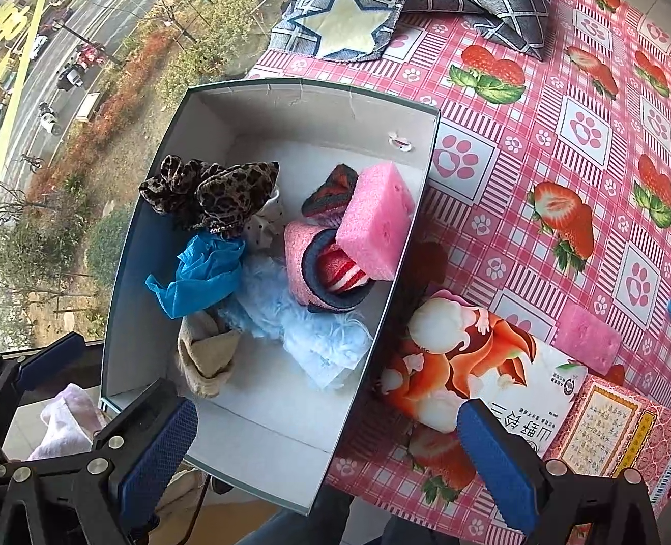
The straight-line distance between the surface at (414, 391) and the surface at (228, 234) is 7in.
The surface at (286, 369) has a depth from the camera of 10in.
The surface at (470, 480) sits 9in from the camera.
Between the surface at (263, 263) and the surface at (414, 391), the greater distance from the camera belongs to the surface at (263, 263).
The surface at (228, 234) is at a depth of 9in.
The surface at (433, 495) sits 9in from the camera.
